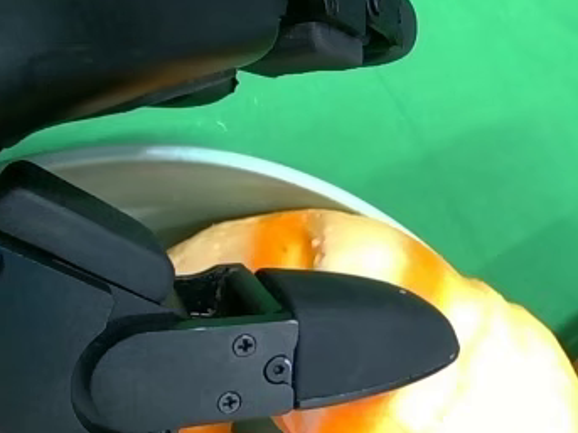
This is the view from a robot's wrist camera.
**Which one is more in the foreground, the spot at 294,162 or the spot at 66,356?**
spot at 66,356

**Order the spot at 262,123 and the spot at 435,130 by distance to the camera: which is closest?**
spot at 262,123

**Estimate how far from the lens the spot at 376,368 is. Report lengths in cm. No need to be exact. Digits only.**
12

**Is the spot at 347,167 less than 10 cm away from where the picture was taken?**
No.

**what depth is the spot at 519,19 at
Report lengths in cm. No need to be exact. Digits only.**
37

